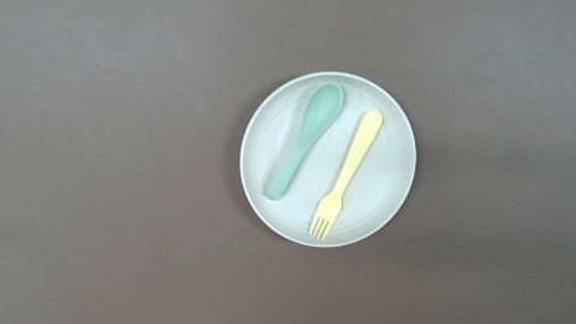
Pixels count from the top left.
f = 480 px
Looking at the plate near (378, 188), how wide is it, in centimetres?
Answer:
20.0 centimetres.
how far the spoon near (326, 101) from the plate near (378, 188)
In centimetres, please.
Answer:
12.2 centimetres.
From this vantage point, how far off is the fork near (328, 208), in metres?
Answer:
0.577 metres.
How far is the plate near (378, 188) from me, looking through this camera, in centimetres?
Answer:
57.5 centimetres.
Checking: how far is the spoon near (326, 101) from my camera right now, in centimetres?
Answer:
53.5 centimetres.
